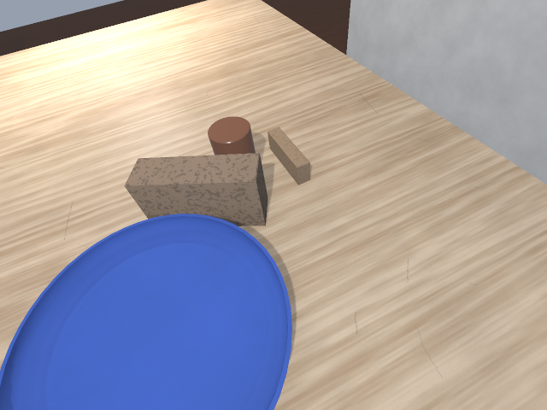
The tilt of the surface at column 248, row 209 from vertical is 0°.
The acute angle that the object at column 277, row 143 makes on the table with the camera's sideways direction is 64°.
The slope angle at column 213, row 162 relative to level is 0°.
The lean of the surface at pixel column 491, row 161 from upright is 90°.
